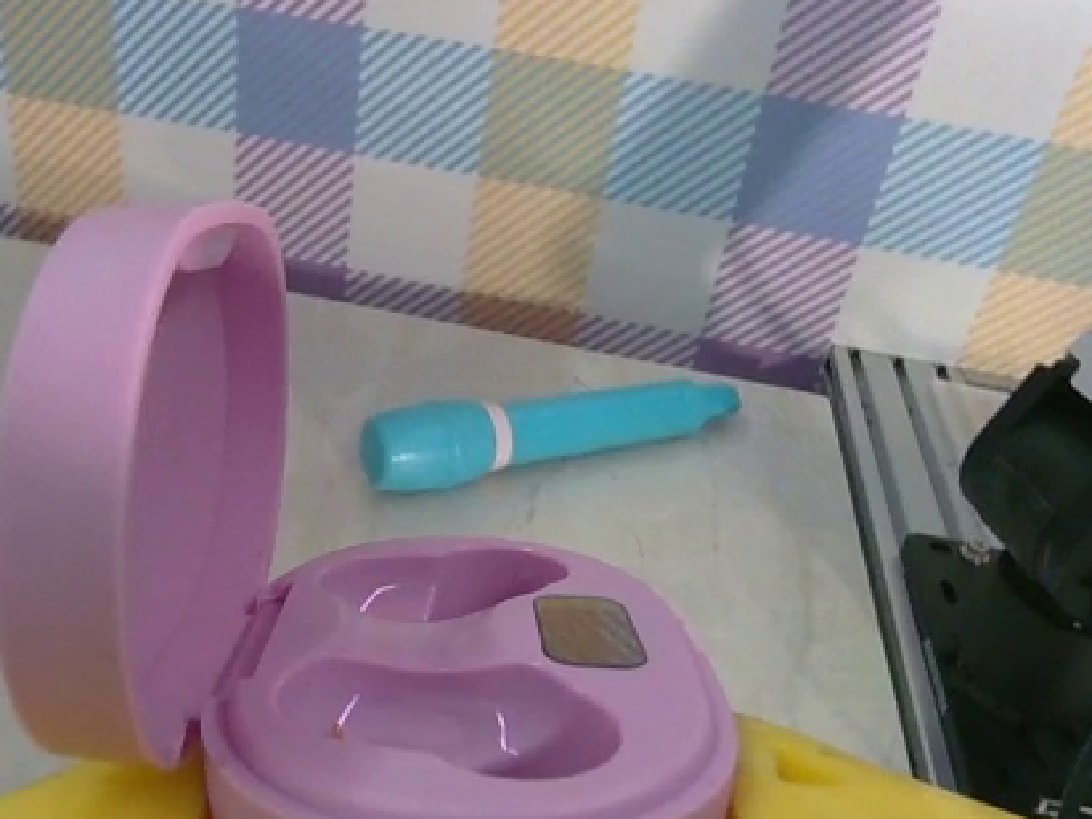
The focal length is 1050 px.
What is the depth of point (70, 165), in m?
0.780
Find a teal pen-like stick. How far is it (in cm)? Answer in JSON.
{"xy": [428, 446], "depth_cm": 51.4}
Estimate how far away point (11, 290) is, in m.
0.666
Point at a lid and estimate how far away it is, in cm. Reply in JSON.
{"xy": [102, 375], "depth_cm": 5.7}
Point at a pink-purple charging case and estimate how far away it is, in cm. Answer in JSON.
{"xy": [467, 738], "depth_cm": 7.3}
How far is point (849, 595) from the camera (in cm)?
51.1
